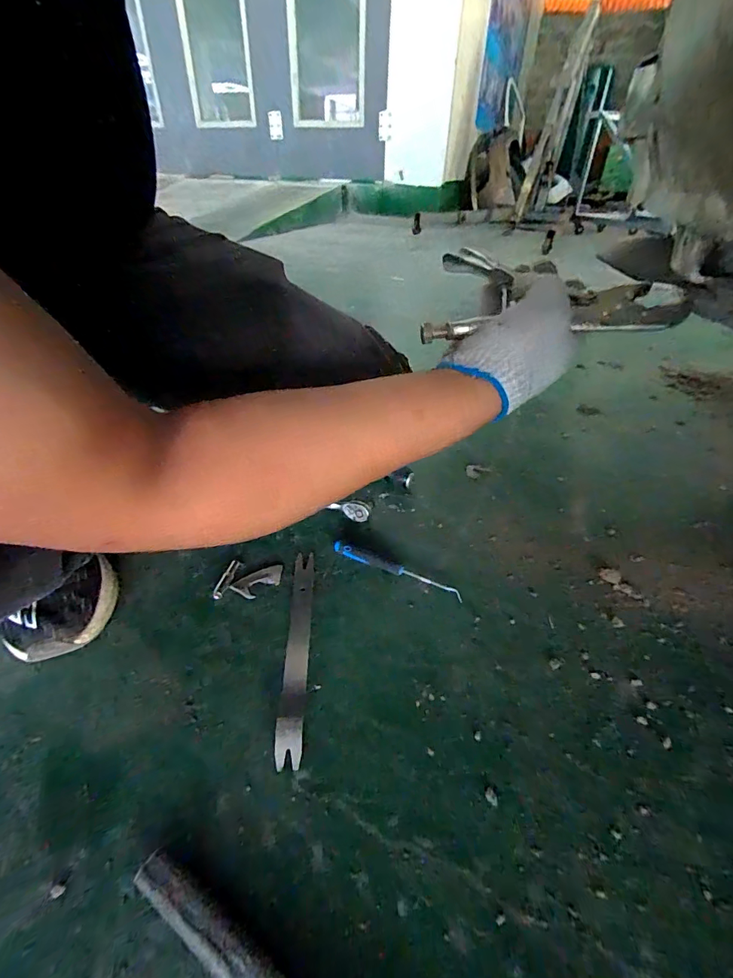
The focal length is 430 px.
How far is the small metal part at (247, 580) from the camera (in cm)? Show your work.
Opposite edges: (218, 580), (281, 580)
True span ≈ 7.2 cm
Span in the image = 281 - 218 = 63 px
Depth = focal length · true span / span in the image = 430 · 7.2 / 63 = 49.1 cm
